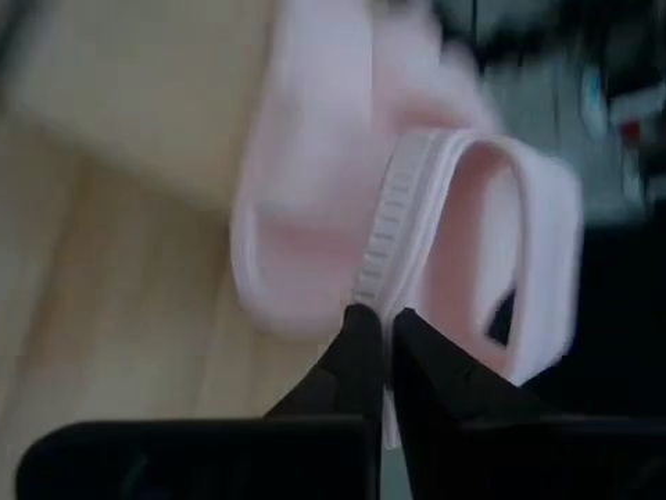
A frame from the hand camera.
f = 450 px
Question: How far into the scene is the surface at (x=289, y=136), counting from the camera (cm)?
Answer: 24.8 centimeters

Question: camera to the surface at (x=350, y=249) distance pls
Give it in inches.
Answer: 10.6 inches

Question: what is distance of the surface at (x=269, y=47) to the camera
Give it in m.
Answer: 0.284 meters

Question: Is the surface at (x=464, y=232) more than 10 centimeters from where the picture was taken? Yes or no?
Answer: yes

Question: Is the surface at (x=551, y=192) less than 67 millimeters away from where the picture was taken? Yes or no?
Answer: no

